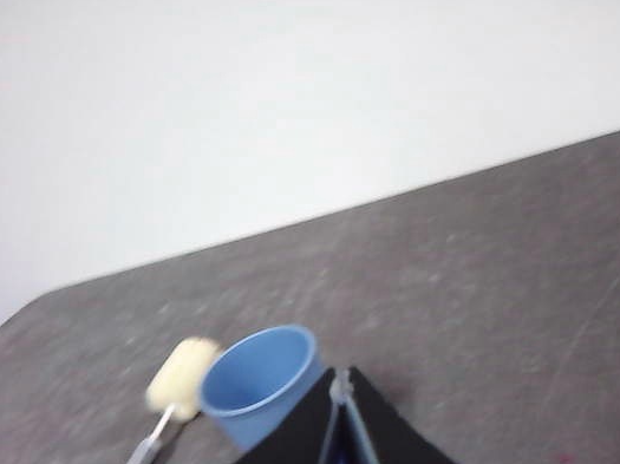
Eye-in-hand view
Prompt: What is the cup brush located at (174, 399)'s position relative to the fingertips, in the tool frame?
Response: 15.7 centimetres to the left / 21.6 centimetres down / 31.2 centimetres forward

